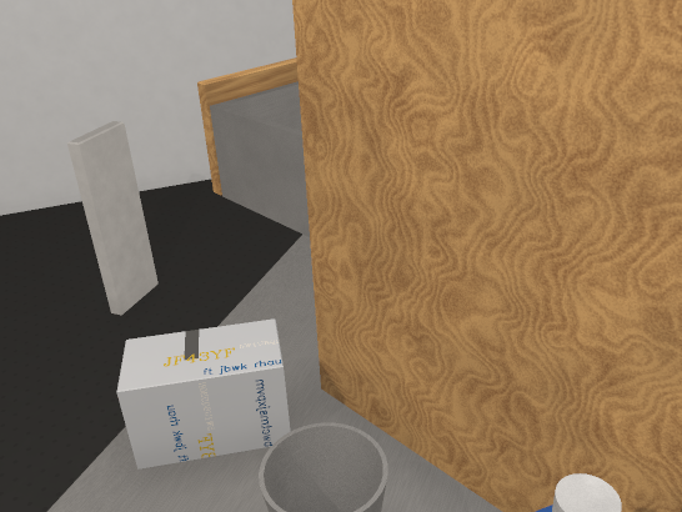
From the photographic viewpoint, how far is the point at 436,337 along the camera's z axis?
44.6cm

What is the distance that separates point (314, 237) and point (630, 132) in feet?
0.871

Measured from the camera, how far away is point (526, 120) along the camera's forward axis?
0.331 m

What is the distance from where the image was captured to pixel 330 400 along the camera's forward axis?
574 mm

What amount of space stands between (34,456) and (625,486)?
1.441 m

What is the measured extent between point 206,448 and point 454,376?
20.9cm

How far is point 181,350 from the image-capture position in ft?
1.688

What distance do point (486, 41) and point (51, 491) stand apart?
141.0 cm

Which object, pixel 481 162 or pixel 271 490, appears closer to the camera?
pixel 481 162

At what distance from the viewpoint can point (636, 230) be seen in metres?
0.310

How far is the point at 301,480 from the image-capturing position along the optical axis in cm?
43.7

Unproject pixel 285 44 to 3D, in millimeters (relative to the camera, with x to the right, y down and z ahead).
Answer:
(-232, -884, 2709)

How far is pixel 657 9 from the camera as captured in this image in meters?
0.266

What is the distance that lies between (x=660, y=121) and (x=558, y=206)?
69 mm

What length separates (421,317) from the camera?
45.0 cm

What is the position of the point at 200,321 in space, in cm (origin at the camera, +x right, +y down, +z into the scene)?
(-41.3, 19.3, 192.0)

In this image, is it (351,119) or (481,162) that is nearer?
(481,162)

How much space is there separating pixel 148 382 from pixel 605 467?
1.037 ft

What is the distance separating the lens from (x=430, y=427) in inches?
19.30

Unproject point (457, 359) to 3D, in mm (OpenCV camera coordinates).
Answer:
(79, 70, 438)
